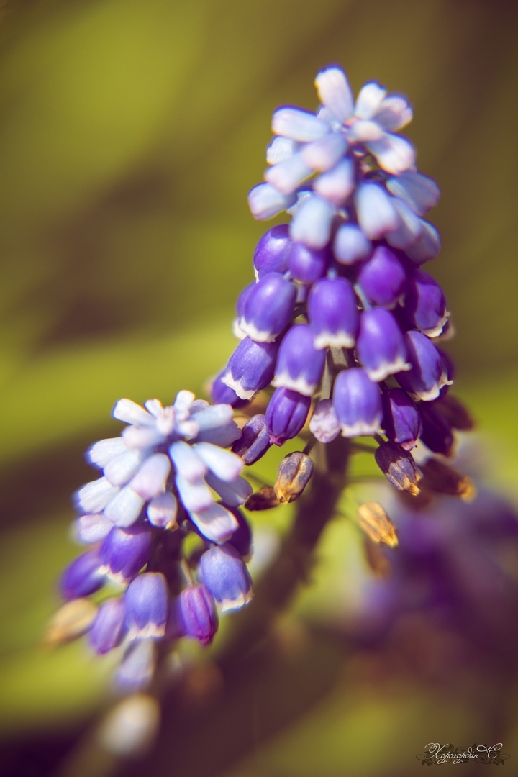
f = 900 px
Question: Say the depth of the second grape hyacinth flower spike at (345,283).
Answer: 2.4 inches

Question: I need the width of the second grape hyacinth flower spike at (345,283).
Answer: 0.5 inches

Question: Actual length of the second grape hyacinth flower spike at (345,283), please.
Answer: 1.2 inches

